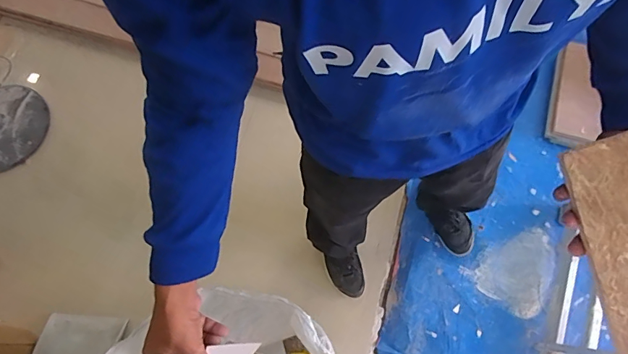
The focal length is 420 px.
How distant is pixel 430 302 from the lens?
4.481 ft

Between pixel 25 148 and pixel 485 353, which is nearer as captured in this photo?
pixel 485 353

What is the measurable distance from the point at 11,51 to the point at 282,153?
1.322m

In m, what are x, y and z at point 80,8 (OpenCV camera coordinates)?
(-1.033, -0.745, 1.851)

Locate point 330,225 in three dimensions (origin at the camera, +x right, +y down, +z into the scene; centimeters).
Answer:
(3.1, 9.5, 81.4)

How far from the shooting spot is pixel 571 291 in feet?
4.270

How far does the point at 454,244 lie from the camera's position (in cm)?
135.2

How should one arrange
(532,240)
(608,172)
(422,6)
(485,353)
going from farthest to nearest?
(532,240)
(485,353)
(608,172)
(422,6)

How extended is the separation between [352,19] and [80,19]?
2004 mm

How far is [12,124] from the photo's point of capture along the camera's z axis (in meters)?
1.640

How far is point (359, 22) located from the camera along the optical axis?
0.266 meters

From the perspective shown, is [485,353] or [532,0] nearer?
[532,0]

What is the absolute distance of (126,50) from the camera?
202.5 centimetres

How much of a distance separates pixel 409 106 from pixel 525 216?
129.6 cm

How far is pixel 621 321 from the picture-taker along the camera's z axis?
0.477 m

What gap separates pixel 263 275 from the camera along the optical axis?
54.74 inches

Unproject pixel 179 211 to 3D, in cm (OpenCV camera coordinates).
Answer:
(-14.6, 3.8, 44.8)

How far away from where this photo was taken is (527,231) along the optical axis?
1.468 m

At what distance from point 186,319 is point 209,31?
354 mm

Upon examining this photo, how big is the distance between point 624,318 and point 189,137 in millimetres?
519

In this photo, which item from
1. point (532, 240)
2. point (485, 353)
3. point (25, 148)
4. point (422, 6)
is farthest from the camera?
point (25, 148)

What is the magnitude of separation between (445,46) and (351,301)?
1.192 metres

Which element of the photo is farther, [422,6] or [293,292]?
[293,292]
